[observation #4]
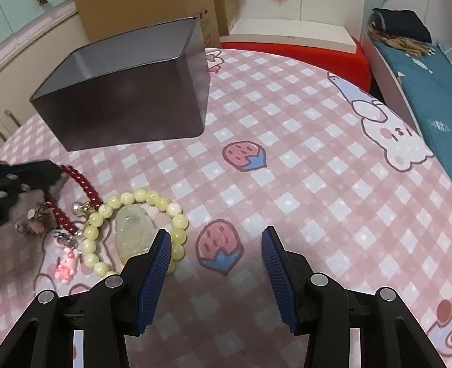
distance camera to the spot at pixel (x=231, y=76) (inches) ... 9.0
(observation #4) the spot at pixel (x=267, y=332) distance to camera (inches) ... 4.1
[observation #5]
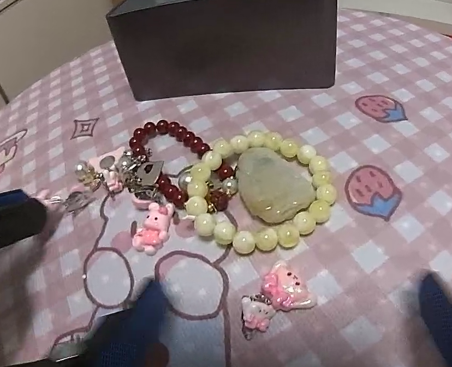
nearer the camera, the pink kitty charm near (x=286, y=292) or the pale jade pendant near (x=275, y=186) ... pink kitty charm
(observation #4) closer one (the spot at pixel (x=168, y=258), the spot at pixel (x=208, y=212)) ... spot at pixel (x=168, y=258)
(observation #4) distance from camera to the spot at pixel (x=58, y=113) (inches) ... 6.1
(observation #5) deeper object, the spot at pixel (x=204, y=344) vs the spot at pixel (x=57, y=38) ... spot at pixel (x=57, y=38)
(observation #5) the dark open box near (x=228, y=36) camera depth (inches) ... 7.5
